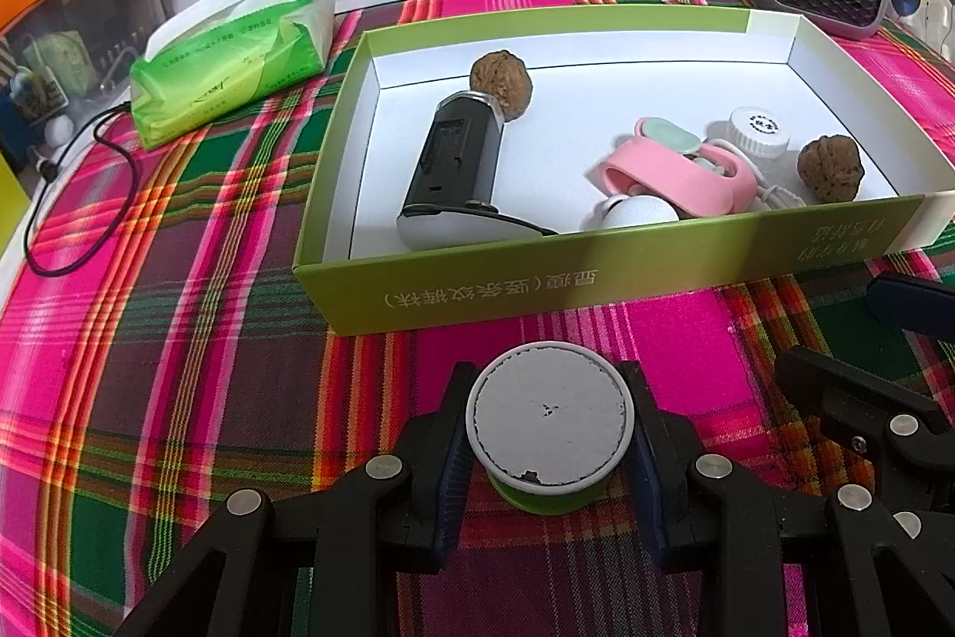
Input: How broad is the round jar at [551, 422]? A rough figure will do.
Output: 34 millimeters
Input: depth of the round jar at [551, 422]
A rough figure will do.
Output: 91 millimeters
